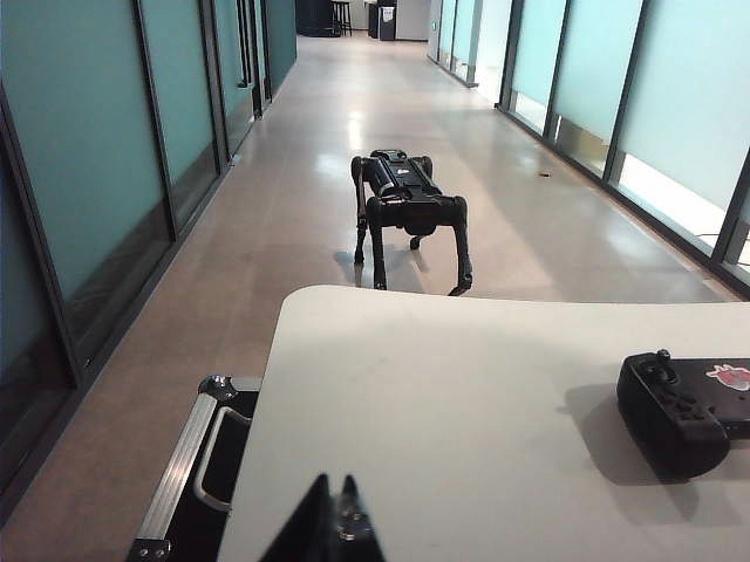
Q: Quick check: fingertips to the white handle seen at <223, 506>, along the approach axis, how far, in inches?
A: 7.3 in
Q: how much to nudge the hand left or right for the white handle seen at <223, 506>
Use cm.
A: left by 10.6 cm
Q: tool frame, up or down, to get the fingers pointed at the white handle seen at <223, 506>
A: down
